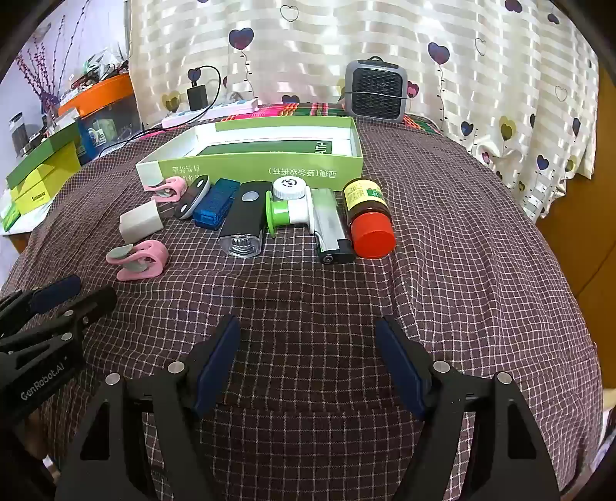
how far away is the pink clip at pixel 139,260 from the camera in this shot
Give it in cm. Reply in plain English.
The range from the camera to the pink clip at pixel 139,260 is 13.1 cm.
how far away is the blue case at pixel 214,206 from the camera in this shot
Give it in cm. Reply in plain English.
The range from the camera to the blue case at pixel 214,206 is 17.3 cm.
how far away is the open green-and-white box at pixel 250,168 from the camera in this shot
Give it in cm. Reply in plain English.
The range from the camera to the open green-and-white box at pixel 250,168 is 19.5 cm.
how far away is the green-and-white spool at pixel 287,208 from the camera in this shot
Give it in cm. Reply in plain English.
The range from the camera to the green-and-white spool at pixel 287,208 is 15.4 cm.
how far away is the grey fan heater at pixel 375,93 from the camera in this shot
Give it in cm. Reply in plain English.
The range from the camera to the grey fan heater at pixel 375,93 is 34.1 cm.
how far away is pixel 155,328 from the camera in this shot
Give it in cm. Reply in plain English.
The range from the camera to pixel 155,328 is 11.4 cm.
